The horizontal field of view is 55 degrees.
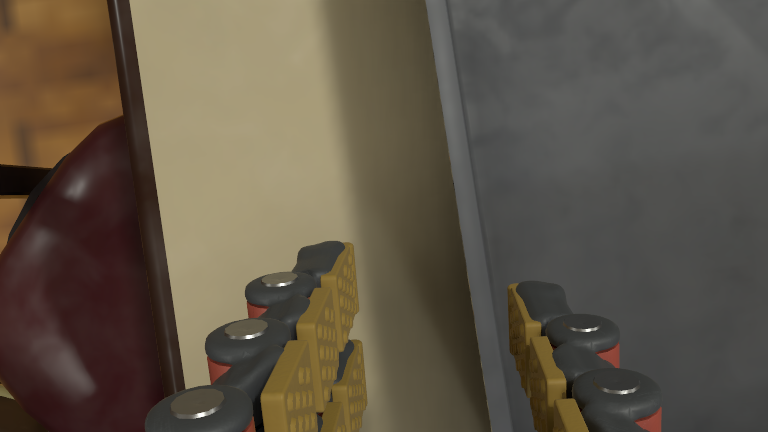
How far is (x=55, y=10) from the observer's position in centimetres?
112.2

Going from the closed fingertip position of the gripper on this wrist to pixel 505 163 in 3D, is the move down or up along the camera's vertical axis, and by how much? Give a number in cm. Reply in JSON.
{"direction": "up", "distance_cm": 5.8}

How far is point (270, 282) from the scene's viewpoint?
0.496ft

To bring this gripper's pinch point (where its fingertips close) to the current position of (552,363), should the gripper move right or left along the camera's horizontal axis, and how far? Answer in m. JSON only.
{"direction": "right", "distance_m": 0.020}

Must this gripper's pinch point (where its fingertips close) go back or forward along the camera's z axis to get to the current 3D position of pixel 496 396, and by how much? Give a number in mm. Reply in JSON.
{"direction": "forward", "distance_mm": 77}

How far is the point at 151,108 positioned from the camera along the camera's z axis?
0.37 m

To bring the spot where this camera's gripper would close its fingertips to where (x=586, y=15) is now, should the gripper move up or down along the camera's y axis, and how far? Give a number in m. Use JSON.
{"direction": "up", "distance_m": 0.131}

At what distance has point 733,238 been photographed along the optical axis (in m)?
0.36

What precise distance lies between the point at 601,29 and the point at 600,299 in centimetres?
13.4

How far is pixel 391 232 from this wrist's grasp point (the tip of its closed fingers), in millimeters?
208

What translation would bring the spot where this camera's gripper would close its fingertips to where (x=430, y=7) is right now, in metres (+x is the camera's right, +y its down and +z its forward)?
(0.004, -0.100, 0.074)

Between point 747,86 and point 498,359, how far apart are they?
21.7cm

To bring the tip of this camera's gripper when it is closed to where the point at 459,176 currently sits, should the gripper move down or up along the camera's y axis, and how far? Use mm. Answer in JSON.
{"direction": "up", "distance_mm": 45}

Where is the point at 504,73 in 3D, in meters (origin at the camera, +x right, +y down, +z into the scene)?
(0.060, -0.071, 0.365)

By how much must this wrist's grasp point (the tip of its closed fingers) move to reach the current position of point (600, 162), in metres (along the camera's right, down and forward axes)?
(0.096, -0.058, 0.200)

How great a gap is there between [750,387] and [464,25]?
230 mm

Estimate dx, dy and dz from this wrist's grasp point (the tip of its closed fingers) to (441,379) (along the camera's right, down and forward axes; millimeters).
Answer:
(18, 52, 208)

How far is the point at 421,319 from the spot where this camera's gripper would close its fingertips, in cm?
20.8

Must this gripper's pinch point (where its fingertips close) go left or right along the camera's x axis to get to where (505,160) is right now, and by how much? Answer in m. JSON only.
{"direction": "right", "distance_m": 0.049}

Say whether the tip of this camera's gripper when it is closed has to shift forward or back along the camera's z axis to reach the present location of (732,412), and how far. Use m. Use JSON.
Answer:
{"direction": "forward", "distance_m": 0.201}
